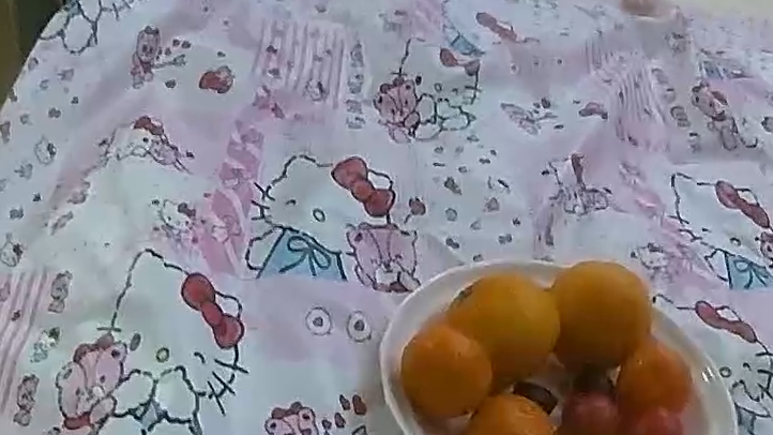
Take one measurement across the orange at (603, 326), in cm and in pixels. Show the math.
Actual span ≈ 5.9 cm
Endpoints: (599, 261), (606, 368)
Span in the image = √((606 - 599)² + (368 - 261)²) = 107 px
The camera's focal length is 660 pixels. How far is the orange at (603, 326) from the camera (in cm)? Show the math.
Distance = focal length · actual span / span in the image = 660 · 5.9 / 107 = 36.4 cm
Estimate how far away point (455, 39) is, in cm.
61.7
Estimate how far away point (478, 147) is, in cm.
48.9
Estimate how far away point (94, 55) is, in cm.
45.0
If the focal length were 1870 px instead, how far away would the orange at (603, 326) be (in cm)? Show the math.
Distance = focal length · actual span / span in the image = 1870 · 5.9 / 107 = 103.1 cm
